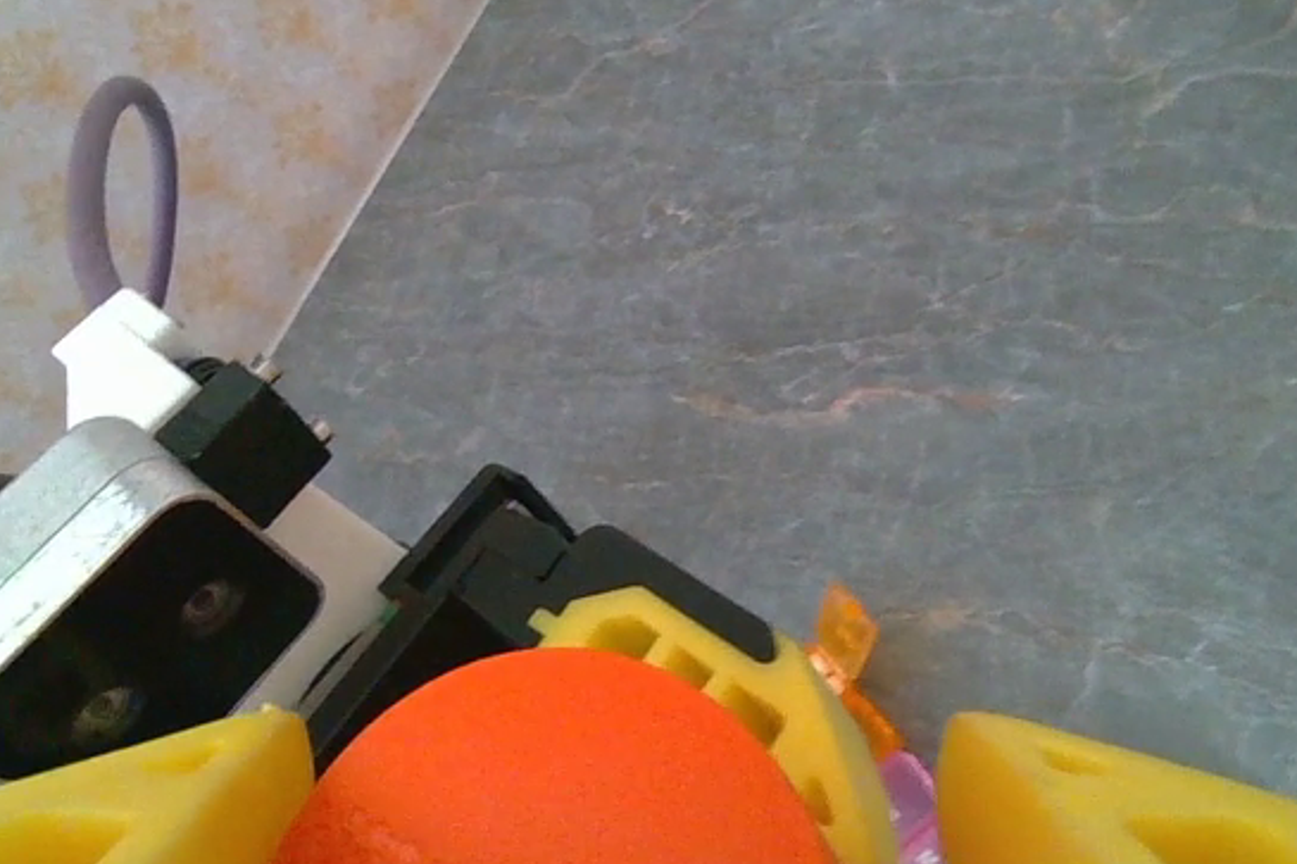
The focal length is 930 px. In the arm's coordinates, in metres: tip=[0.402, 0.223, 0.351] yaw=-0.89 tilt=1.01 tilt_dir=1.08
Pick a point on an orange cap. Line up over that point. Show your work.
Orange cap: at (558, 817)
Where the gripper would land: (627, 756)
Error right in the picture ≈ 0.005 m, ignoring height (the point only appears left of the landing spot because of the viewpoint)
Error up in the picture ≈ -0.007 m
Picture right, in the arm's axes = (cos(yaw), sin(yaw)) = (cos(-0.89), sin(-0.89)) = (0.629, -0.777)
Picture up, in the arm's axes = (-sin(yaw), cos(yaw)) = (0.777, 0.629)
Move = error right · picture right + error up · picture up = 0.005 · (0.629, -0.777) + (-0.007) · (0.777, 0.629) = (-0.002, -0.008) m
Target = tip + move = (0.402, 0.223) + (-0.002, -0.008) = (0.400, 0.215) m
Distance to move = √((-0.002)² + (-0.008)²) = 0.008 m
Lined up before the move (within 0.02 m)? 0.008 < 0.02, so yes
